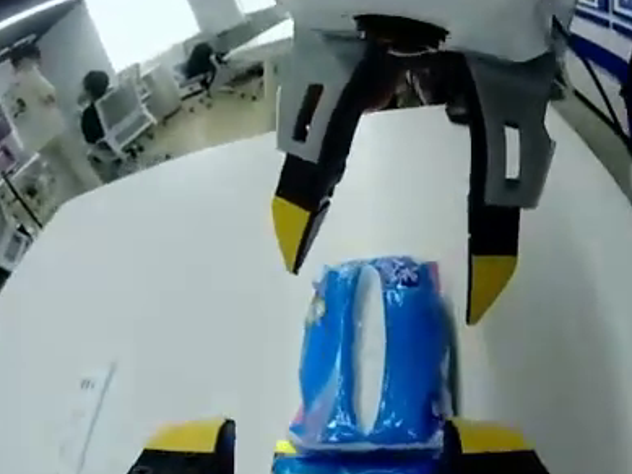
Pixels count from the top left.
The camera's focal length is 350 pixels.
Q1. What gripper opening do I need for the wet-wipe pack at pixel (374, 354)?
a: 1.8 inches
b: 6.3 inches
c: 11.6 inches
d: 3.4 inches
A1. d

